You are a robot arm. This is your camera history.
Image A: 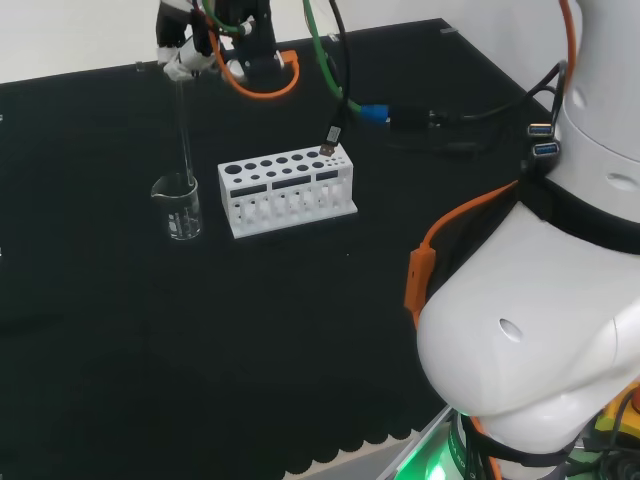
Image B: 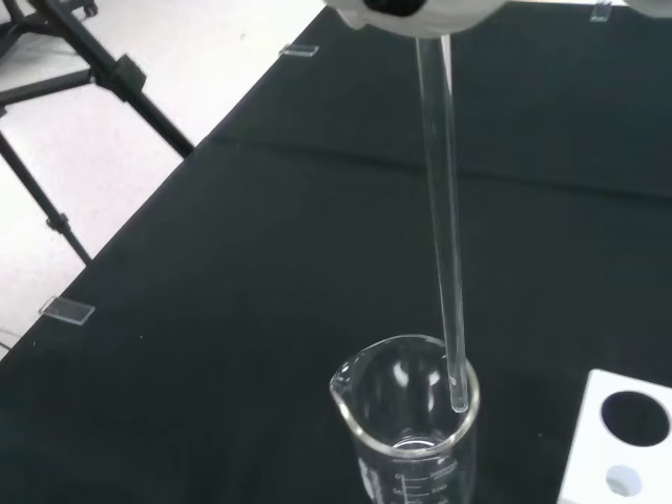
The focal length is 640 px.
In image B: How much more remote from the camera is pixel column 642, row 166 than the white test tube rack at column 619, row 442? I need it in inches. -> 10.1 inches
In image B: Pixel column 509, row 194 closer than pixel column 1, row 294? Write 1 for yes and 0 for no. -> 1
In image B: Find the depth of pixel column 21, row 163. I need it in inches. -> 41.3 inches
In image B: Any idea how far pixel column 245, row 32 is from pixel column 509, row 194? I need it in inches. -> 90.1 inches
